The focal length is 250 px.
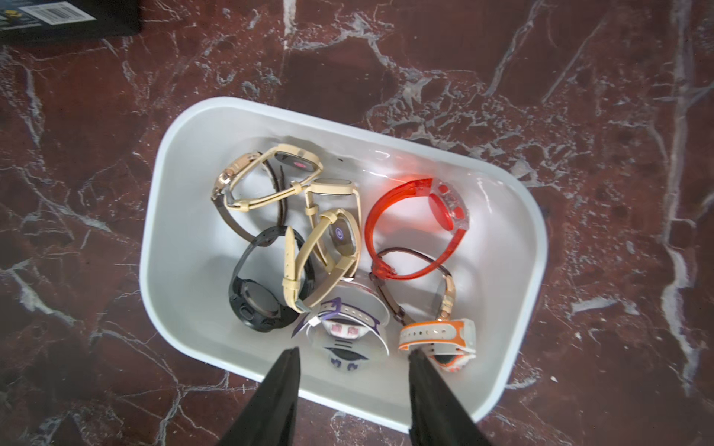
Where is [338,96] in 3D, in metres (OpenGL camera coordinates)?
(-0.010, 0.096, -0.210)

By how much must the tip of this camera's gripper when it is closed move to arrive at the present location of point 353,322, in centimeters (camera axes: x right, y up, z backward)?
(0.1, -2.5, -10.1)

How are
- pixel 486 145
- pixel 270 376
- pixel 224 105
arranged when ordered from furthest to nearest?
1. pixel 486 145
2. pixel 224 105
3. pixel 270 376

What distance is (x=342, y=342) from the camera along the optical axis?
0.643 feet

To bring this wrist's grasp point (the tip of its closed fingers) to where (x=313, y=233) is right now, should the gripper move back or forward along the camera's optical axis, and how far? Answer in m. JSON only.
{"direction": "forward", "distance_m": 0.089}

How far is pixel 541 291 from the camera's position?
20.7cm

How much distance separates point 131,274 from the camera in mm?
248

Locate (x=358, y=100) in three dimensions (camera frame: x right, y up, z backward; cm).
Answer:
(0.7, 9.2, -20.8)

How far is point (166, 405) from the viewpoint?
257mm

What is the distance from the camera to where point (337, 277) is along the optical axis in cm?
18.9

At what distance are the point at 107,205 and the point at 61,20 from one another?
0.463 feet

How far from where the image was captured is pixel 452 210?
0.170 metres

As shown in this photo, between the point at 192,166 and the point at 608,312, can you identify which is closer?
the point at 192,166

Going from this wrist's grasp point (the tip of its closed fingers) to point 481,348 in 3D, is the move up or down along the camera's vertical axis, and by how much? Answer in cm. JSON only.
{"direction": "down", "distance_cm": 3.0}

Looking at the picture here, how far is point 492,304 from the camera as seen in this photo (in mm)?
171

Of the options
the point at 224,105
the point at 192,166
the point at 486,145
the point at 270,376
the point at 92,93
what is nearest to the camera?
the point at 270,376

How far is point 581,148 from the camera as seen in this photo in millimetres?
194

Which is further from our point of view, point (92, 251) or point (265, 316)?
point (92, 251)

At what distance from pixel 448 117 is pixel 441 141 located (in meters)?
0.018

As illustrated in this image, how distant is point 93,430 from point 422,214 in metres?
0.404

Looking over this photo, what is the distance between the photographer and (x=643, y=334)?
0.660 ft

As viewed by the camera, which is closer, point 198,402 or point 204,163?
point 204,163

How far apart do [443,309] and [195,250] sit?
19.9cm

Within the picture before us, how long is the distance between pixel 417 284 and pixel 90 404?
0.363m

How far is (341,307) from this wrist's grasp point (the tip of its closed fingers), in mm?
98

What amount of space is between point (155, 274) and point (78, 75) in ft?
0.682

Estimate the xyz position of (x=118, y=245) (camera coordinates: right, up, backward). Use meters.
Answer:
(-0.228, -0.024, -0.246)
